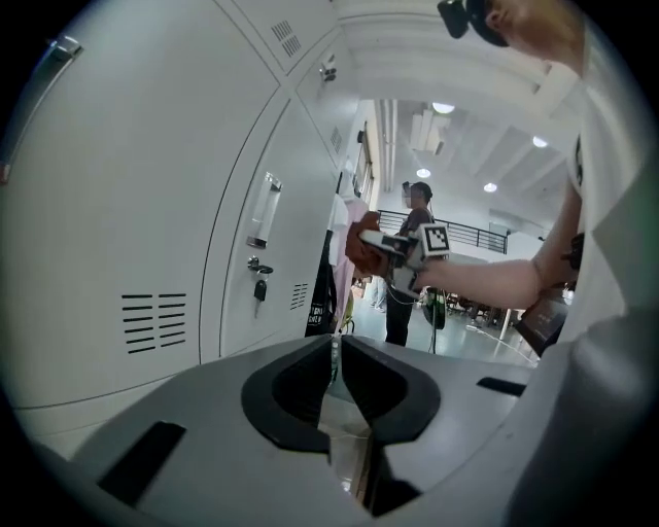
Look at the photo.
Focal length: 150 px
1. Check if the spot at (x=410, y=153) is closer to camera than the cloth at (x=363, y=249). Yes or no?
No.
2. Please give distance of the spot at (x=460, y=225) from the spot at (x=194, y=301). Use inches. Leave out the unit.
233.5
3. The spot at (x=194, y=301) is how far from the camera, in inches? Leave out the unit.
5.3
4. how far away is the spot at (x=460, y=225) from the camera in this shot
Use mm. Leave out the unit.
4061
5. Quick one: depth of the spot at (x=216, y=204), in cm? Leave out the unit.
14.3
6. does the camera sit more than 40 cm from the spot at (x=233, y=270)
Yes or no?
No.
